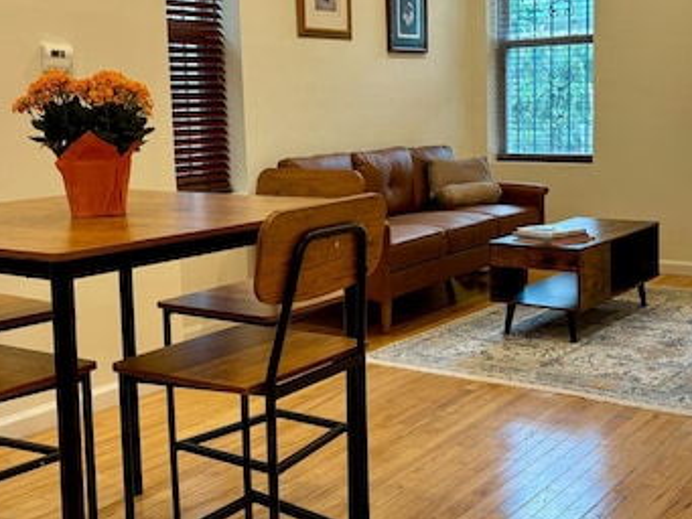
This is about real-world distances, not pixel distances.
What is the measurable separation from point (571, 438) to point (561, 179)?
3.32 m

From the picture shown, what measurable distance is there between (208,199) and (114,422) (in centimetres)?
133

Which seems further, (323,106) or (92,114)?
(323,106)

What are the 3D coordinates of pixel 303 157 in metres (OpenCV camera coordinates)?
(-0.22, -0.55, 5.05)

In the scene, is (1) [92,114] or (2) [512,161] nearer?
(1) [92,114]

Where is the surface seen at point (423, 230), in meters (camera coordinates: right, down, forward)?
(0.39, -0.15, 4.73)

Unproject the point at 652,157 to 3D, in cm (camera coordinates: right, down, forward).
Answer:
(191, -64, 578)

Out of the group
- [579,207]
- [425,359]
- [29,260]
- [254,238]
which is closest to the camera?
[29,260]

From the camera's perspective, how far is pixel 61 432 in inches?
70.4

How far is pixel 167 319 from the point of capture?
2.73 metres

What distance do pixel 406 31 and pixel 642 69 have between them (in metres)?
1.48

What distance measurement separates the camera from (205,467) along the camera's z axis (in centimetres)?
302

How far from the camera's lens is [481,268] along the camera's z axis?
5053 mm

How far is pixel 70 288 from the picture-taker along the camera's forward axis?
1726 millimetres

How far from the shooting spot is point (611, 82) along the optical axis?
230 inches

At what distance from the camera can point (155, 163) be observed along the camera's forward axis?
3709 millimetres

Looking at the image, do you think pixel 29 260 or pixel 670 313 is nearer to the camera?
pixel 29 260

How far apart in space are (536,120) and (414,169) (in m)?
1.28

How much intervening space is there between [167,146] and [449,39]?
300cm

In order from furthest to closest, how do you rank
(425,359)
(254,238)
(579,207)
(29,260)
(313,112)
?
1. (579,207)
2. (313,112)
3. (425,359)
4. (254,238)
5. (29,260)

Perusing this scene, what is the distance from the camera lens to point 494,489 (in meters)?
2.78

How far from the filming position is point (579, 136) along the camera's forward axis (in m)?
6.14

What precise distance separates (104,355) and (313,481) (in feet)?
3.66
